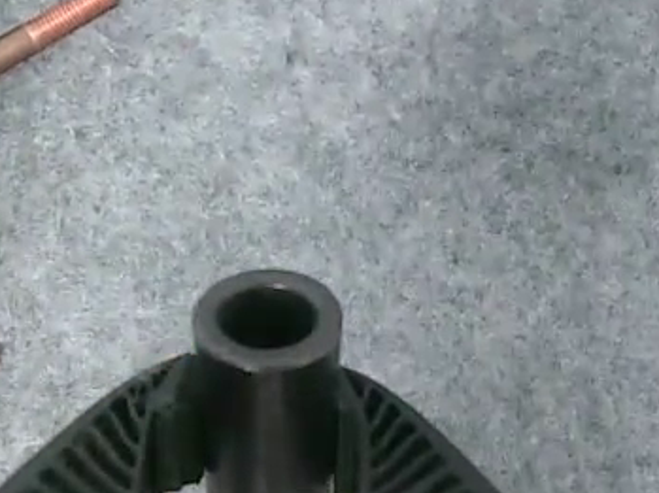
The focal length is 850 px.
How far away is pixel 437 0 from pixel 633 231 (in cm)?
9.5

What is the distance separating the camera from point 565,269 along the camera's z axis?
26.3 centimetres

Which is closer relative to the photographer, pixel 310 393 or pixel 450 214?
pixel 310 393

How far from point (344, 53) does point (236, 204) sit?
5.9 centimetres

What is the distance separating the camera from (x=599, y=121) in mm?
267

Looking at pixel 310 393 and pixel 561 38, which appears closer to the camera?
pixel 310 393

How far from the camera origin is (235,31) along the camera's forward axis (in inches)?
10.75

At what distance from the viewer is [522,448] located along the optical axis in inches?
10.19

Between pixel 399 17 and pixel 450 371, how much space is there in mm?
113

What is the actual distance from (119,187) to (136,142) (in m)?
0.015

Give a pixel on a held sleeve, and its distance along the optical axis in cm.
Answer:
(263, 446), 11.5 cm

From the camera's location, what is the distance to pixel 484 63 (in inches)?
10.62

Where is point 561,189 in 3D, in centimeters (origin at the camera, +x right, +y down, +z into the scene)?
(7.2, -1.8, 26.6)

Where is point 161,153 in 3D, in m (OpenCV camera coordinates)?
(-0.054, -0.029, 0.270)

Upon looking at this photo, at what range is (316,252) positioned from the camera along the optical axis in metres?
0.266

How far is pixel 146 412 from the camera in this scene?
11.4cm

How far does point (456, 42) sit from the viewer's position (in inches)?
10.65
